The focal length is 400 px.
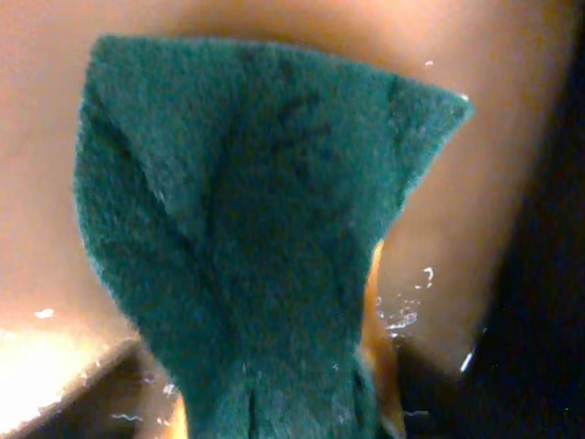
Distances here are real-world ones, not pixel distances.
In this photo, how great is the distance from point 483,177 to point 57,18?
108mm

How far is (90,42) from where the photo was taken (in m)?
0.090

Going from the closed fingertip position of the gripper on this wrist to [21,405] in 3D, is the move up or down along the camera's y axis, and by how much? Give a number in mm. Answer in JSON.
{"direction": "down", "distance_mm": 20}

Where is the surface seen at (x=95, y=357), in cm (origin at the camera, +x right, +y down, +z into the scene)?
(-5.5, 3.9, 10.7)

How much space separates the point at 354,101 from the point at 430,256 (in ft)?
0.169

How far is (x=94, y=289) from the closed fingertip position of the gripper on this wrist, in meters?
0.050

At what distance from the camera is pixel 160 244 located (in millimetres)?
72

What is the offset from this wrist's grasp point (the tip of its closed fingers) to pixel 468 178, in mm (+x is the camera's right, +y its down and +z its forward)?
(49, -44, 5)

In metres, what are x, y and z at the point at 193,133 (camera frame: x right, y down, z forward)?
(-0.018, -0.016, 0.071)

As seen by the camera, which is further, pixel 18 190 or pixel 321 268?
pixel 18 190

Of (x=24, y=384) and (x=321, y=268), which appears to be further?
(x=24, y=384)

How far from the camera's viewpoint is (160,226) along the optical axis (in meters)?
0.071

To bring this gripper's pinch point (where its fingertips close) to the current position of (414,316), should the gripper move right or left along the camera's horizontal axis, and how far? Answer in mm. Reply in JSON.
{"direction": "right", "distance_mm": 39}

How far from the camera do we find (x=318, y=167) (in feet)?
0.235

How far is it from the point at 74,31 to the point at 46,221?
4.7cm

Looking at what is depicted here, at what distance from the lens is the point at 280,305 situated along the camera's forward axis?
74 mm

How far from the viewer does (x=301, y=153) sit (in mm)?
72

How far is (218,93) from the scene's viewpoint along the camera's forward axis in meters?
0.071

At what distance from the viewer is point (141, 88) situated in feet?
0.229

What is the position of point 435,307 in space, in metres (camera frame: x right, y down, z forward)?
(0.038, 0.023, 0.107)

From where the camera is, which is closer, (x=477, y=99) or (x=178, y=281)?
(x=178, y=281)

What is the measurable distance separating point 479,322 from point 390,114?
6.1cm

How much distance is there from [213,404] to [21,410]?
73 millimetres

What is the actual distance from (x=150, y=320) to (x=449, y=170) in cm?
7.7

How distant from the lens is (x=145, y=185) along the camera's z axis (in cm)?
7.1
